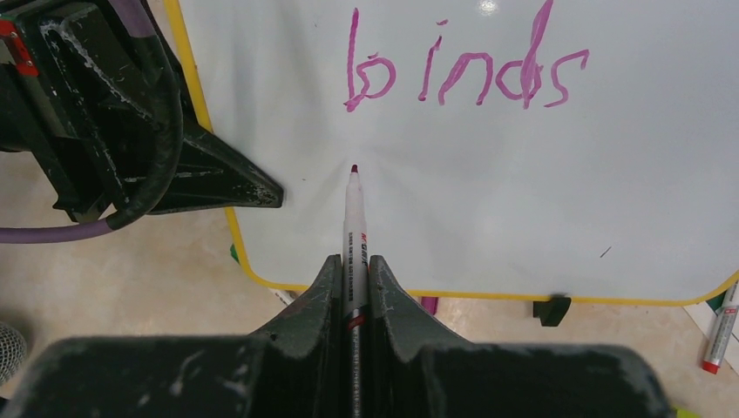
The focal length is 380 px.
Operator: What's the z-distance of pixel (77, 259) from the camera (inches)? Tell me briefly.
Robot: The camera sees pixel (77, 259) at a depth of 11.7 inches.
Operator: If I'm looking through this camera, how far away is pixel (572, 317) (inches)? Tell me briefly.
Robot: Looking through the camera, pixel (572, 317) is about 12.2 inches away.
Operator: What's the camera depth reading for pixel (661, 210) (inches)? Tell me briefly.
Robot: Pixel (661, 210) is at a depth of 8.7 inches.
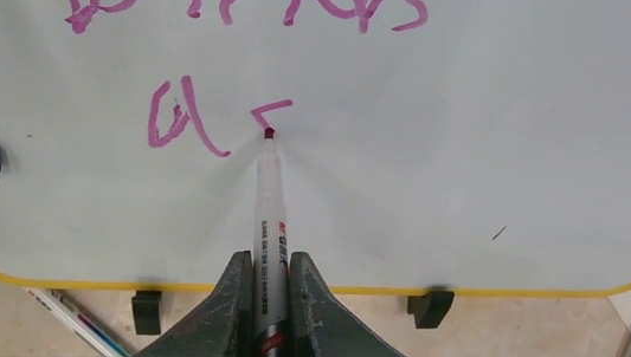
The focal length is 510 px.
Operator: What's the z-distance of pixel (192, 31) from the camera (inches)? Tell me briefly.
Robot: The camera sees pixel (192, 31) at a depth of 6.0 inches.
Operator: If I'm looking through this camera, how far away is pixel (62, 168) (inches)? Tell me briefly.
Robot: Looking through the camera, pixel (62, 168) is about 7.5 inches away.
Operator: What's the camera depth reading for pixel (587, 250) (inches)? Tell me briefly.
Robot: Pixel (587, 250) is at a depth of 10.2 inches.
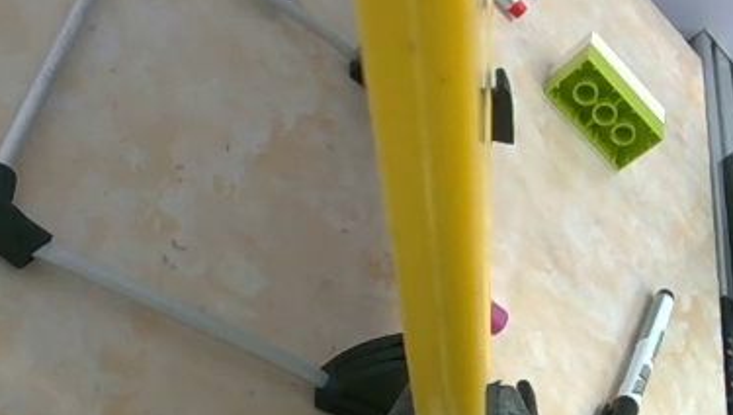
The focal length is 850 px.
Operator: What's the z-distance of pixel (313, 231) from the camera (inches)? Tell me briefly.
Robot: The camera sees pixel (313, 231) at a depth of 11.0 inches.
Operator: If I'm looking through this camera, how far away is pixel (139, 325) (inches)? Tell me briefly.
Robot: Looking through the camera, pixel (139, 325) is about 8.6 inches away.
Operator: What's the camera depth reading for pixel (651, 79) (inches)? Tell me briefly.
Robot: Pixel (651, 79) is at a depth of 23.9 inches.
